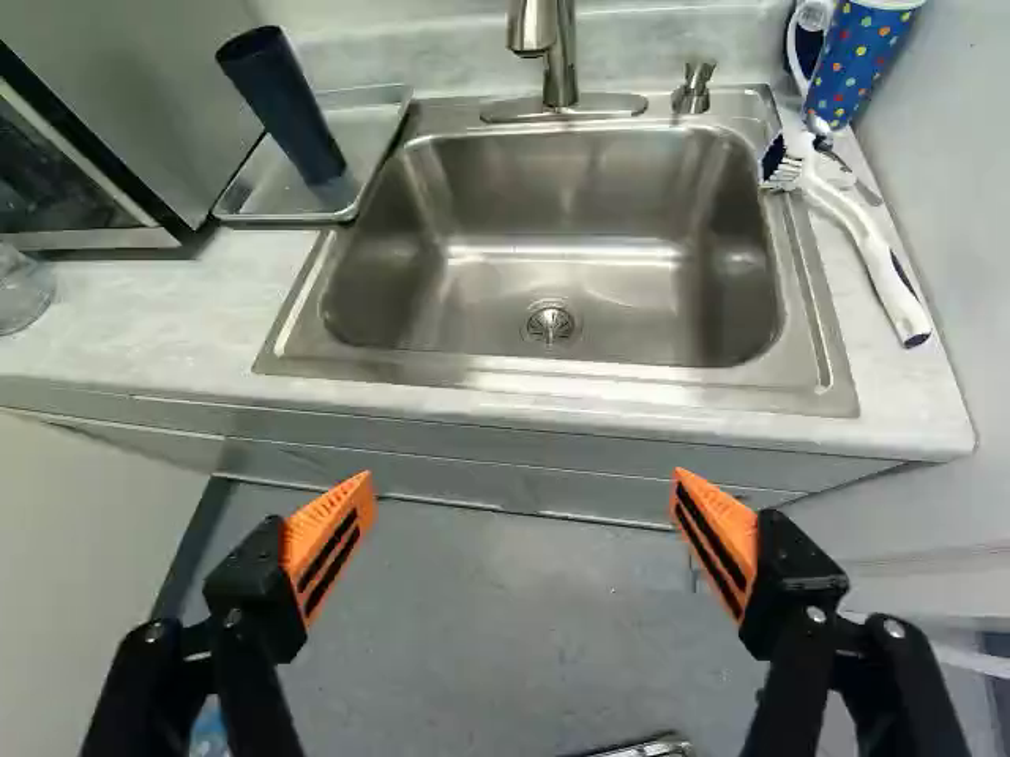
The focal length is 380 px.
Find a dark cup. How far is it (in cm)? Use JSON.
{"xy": [258, 59], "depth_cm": 42.4}
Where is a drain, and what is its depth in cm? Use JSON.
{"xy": [553, 324], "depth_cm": 68.2}
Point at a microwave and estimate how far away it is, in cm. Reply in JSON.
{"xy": [128, 130], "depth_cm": 42.1}
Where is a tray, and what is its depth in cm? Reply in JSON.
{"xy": [269, 193], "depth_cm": 58.3}
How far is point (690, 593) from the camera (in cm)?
103.4
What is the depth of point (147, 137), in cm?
44.3
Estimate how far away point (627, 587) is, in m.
1.05
